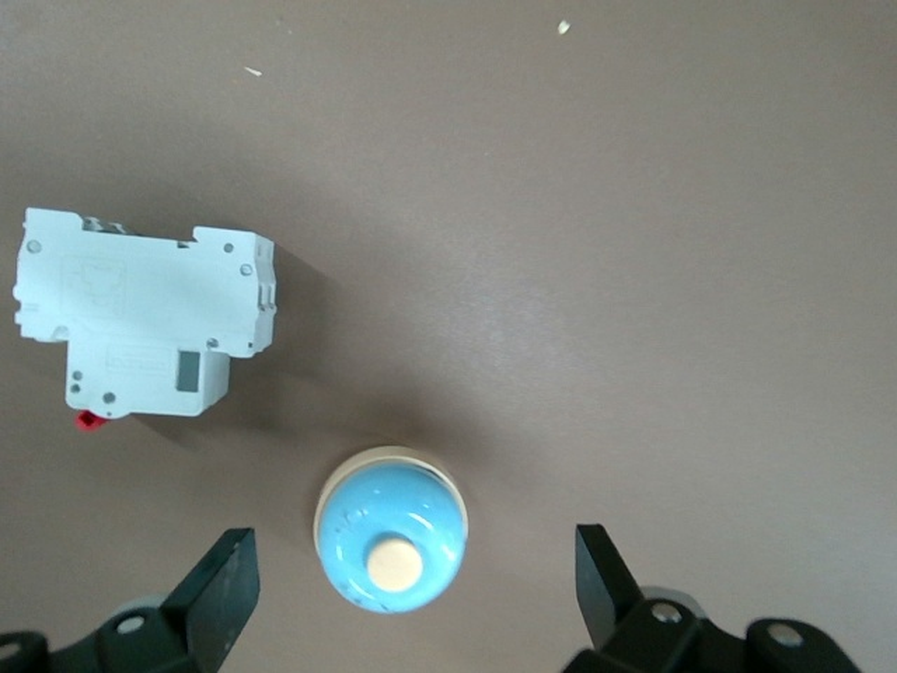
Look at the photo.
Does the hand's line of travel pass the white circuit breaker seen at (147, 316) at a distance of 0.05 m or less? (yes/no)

No.

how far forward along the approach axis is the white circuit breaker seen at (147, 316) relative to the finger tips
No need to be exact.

3 cm.

